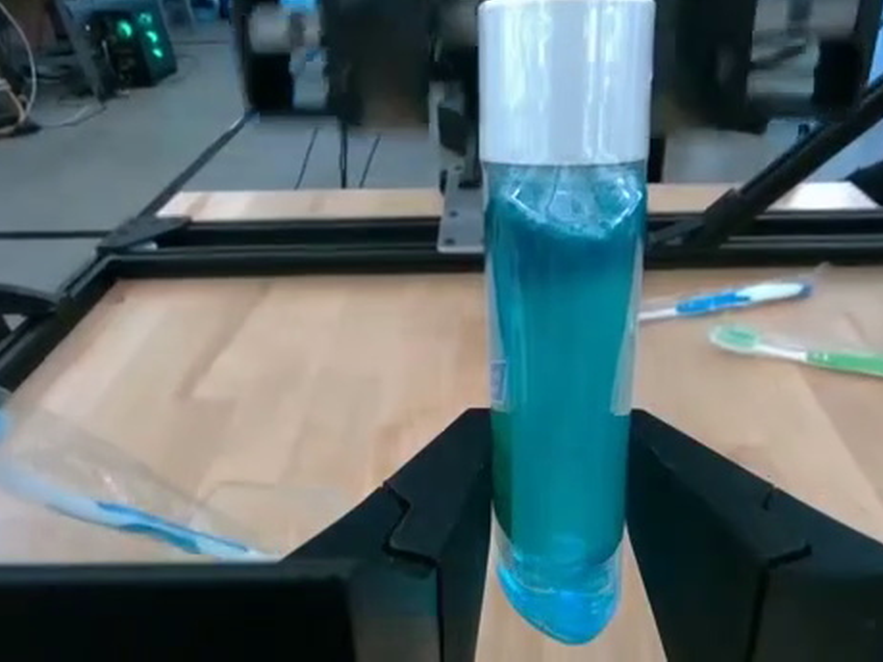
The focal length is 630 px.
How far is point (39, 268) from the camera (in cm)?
226.5
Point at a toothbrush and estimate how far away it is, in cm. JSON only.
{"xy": [735, 337], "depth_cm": 44.5}
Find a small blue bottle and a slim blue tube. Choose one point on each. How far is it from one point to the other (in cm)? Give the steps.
Small blue bottle: at (564, 39), depth ≈ 7.3 cm
Slim blue tube: at (564, 210), depth ≈ 7.7 cm
Difference across the image ≈ 1.9 cm
Depth difference = 7.7 - 7.3 = 0.4 cm
Straight-line distance = √(difference across the image² + depth difference²) = √(1.9² + 0.4²) = 1.9 cm
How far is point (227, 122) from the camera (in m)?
3.55
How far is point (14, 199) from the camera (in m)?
2.76
